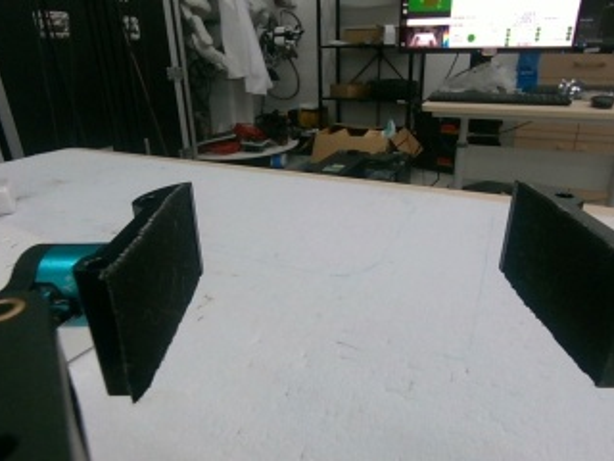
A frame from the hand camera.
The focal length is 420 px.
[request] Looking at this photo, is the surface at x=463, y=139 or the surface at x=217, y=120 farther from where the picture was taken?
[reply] the surface at x=217, y=120
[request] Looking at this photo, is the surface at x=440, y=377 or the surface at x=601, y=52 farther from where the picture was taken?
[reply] the surface at x=601, y=52
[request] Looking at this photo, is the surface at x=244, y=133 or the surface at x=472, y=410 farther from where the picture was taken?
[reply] the surface at x=244, y=133
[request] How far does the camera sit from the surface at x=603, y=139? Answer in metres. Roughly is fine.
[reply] 2.0 meters
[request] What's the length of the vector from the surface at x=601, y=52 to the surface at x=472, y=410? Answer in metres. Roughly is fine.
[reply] 1.7 meters
